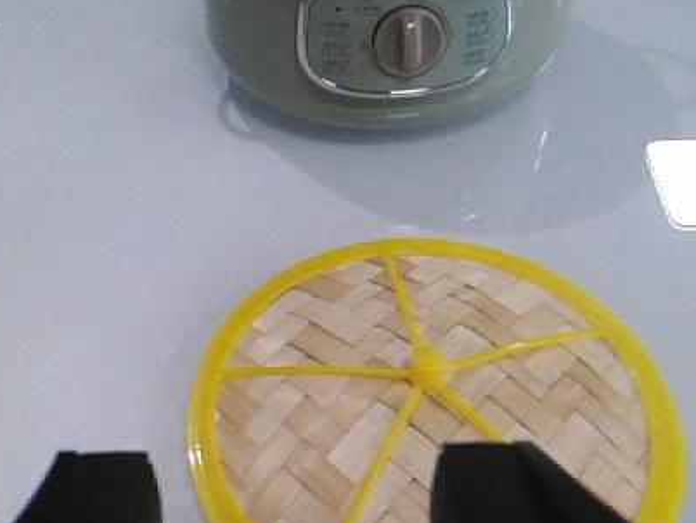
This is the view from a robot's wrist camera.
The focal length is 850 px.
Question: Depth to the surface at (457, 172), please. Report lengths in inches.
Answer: 21.1 in

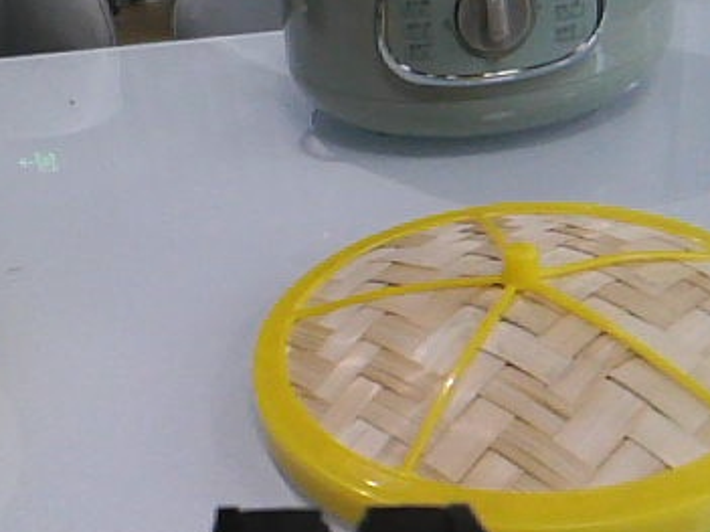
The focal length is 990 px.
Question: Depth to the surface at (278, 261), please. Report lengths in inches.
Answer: 19.9 in

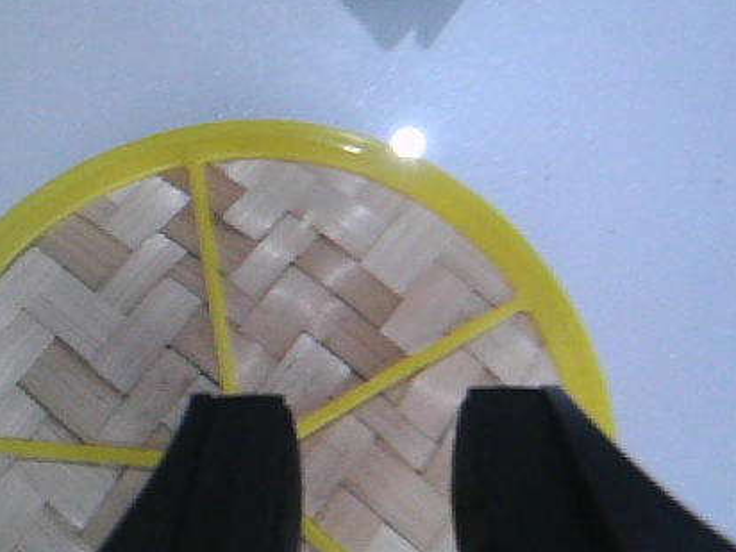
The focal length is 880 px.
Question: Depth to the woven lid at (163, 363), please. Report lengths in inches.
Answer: 9.5 in

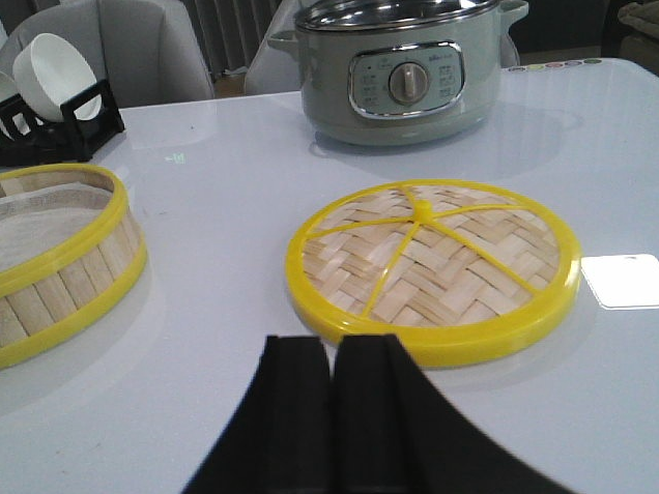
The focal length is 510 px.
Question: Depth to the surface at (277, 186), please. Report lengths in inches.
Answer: 21.8 in

